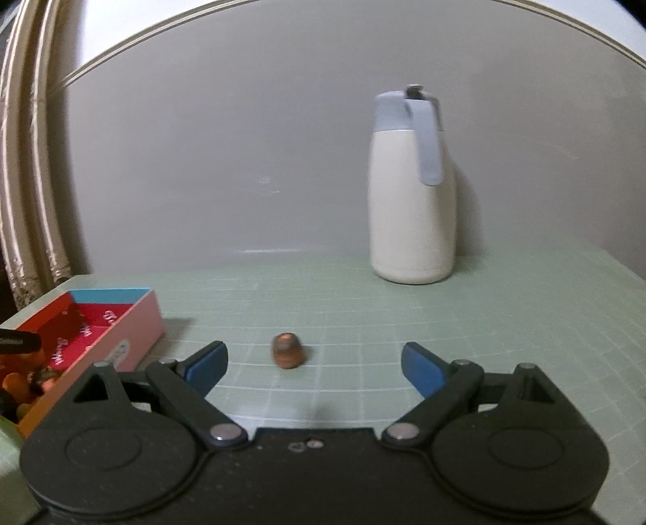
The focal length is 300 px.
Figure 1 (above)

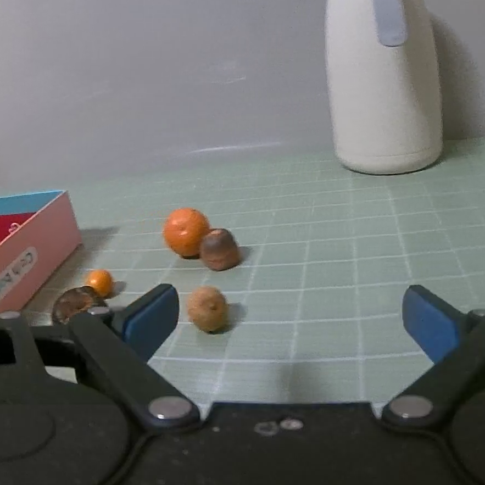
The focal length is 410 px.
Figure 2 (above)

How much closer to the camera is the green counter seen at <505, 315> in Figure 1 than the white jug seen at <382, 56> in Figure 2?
3.4 inches.
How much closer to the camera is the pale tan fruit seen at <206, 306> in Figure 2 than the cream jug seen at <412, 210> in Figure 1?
5.3 inches.
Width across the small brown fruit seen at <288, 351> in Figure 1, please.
1.2 inches.
